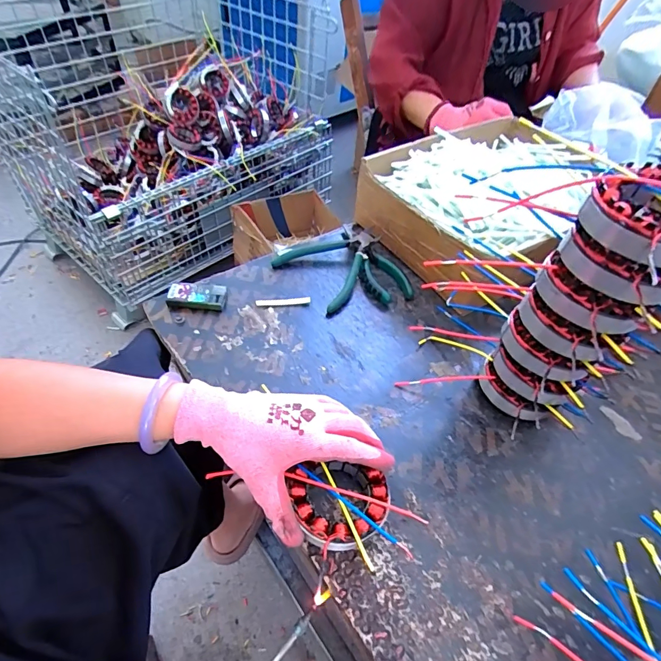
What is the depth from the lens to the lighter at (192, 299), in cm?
50.1
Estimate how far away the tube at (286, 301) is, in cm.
51.2
